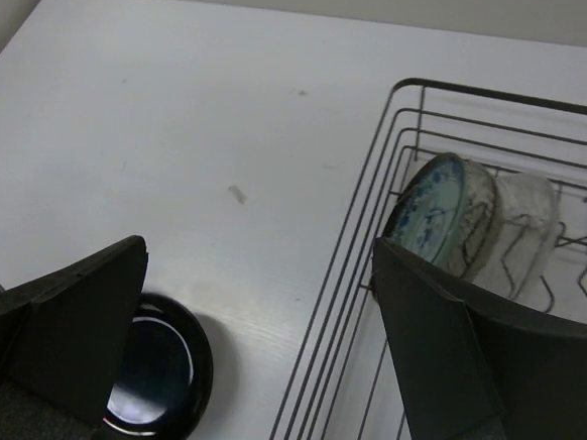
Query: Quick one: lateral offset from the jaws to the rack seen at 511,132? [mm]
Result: It comes to 282mm to the right.
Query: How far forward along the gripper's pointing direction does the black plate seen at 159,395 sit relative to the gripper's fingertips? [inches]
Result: Estimated 0.8in.
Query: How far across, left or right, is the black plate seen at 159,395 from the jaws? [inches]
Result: Roughly 4.4in to the left for the black plate seen at 159,395.
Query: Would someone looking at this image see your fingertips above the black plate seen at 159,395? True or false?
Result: True.
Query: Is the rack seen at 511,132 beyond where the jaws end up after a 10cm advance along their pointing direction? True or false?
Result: True.
